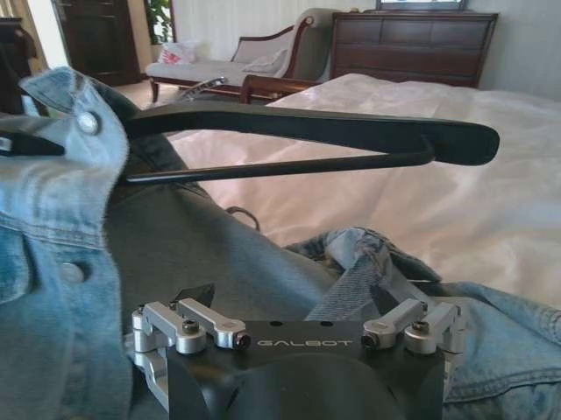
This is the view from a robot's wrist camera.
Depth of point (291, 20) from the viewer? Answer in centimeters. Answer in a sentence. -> That's 337.3cm.
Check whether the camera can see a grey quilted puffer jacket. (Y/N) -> N.
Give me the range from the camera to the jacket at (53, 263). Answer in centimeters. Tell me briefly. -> Estimated at 22.2cm.
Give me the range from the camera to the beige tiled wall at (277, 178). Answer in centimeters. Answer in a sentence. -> No beige tiled wall in view, so I can't say.
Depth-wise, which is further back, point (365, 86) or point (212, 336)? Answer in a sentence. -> Point (365, 86) is further away.
